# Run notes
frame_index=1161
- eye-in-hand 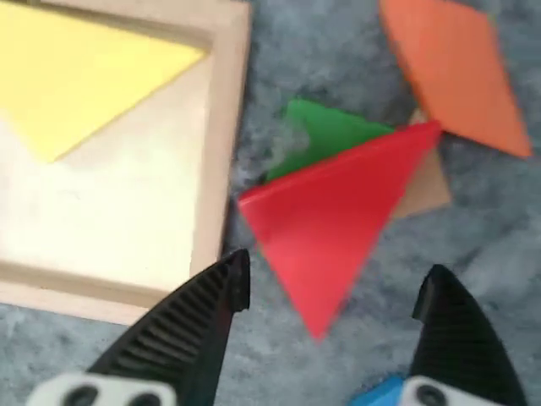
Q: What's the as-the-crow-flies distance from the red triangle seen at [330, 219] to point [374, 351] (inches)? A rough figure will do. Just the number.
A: 3
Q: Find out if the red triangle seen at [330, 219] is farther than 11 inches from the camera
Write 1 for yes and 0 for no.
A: 0
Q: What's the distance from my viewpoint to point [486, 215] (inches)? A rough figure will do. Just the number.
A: 6
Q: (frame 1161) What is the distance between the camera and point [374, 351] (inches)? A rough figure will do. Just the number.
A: 6
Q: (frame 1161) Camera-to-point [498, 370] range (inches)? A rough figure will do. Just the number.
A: 3
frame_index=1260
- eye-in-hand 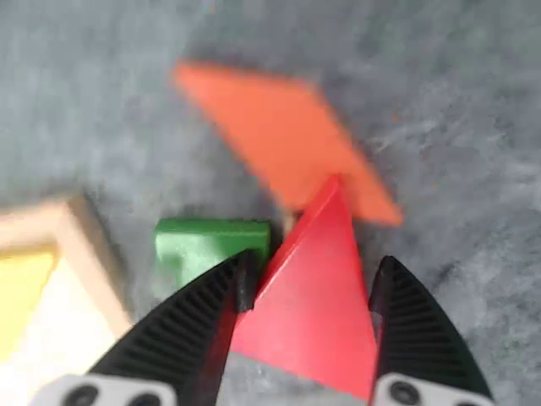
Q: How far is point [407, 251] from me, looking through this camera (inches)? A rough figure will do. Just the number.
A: 5
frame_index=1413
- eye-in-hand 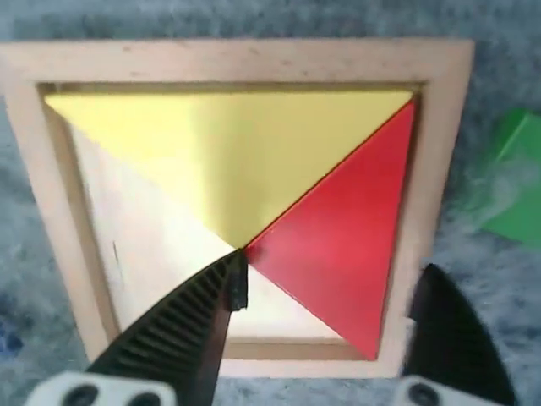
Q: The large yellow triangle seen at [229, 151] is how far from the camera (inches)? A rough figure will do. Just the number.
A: 4
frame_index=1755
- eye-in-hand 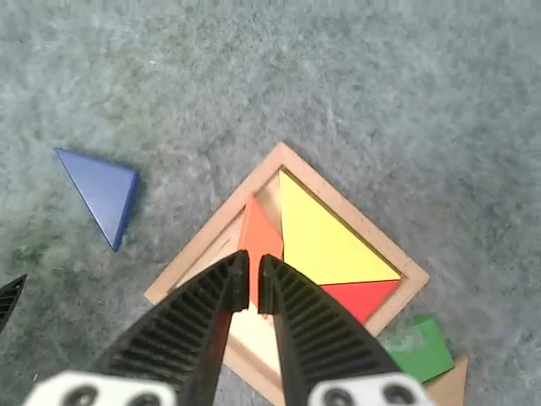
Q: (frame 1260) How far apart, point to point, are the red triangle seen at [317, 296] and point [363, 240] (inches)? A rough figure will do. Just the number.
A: 1
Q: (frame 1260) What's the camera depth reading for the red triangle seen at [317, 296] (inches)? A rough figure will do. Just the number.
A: 4
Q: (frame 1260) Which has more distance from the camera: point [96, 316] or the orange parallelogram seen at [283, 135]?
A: point [96, 316]
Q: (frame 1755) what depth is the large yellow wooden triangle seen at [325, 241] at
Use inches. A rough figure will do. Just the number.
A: 9
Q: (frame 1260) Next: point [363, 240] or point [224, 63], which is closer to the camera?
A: point [224, 63]
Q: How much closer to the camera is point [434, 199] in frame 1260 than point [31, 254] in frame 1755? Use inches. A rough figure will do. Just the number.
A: 5
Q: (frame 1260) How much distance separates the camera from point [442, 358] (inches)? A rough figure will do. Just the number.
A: 3
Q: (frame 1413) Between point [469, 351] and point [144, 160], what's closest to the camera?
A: point [469, 351]
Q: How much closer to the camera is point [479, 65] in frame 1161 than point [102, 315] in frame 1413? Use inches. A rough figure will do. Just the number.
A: 1
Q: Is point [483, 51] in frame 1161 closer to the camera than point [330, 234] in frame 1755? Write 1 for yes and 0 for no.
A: 1
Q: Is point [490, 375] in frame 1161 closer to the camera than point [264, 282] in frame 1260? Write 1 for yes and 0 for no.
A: 1
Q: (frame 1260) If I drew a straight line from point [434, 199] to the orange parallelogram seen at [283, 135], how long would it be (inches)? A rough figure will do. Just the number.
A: 2
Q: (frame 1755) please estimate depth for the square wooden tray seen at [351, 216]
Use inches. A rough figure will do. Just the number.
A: 9
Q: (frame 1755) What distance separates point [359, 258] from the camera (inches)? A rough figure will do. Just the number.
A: 9
